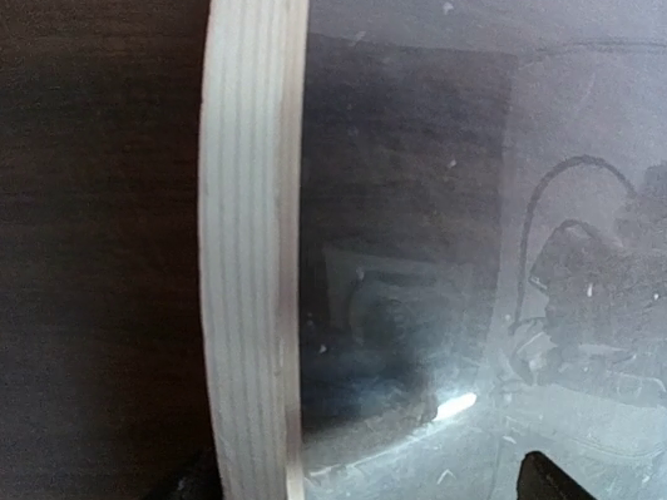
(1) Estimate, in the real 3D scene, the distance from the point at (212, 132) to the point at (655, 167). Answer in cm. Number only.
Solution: 16.0
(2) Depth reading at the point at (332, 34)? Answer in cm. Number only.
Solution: 9.1
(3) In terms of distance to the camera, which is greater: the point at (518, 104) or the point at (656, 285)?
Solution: point at (656, 285)
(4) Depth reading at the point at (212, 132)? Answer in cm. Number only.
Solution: 7.4
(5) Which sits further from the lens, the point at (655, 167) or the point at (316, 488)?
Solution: point at (655, 167)
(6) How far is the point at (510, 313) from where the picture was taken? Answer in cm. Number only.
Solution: 11.6
